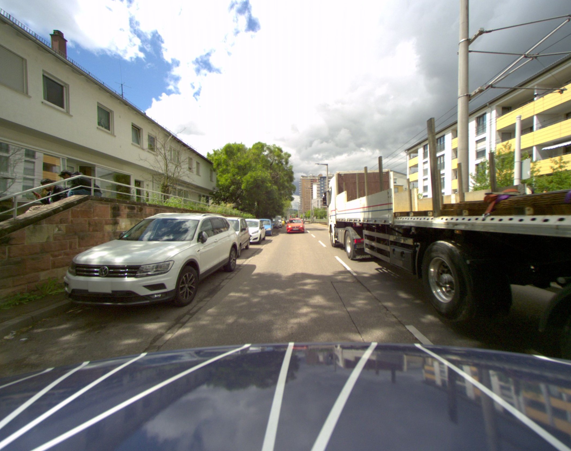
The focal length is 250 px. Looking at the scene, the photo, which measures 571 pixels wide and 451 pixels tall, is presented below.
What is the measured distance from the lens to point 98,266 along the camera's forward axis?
12.6 feet

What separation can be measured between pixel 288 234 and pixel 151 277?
64.1 ft

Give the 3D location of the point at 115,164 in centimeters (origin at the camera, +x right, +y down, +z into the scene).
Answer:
(-990, -357, 1454)

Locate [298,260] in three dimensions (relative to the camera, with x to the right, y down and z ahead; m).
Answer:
(0.56, 1.40, 9.90)

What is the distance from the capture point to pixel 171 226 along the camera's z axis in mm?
5426

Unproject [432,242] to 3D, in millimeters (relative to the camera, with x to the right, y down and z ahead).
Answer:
(2005, 229, 3288)

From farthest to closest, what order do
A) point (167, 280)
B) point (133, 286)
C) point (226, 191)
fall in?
point (226, 191), point (167, 280), point (133, 286)

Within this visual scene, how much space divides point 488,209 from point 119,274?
7238 mm

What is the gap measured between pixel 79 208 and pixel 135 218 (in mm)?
1812

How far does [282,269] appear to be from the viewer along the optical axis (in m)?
7.91

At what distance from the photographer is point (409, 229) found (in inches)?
157

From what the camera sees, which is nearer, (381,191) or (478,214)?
(478,214)

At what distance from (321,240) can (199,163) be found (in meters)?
15.8

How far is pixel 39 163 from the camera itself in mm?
10478

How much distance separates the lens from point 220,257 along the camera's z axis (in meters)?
6.10

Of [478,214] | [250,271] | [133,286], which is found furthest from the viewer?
[250,271]

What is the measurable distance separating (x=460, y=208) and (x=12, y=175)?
15.5 m

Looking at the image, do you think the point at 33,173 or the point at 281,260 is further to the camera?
the point at 33,173

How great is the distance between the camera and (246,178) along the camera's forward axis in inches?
944

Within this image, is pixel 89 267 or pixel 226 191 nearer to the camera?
pixel 89 267

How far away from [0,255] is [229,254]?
411 cm

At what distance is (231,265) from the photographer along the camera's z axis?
7.06 m

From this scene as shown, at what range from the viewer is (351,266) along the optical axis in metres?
8.13
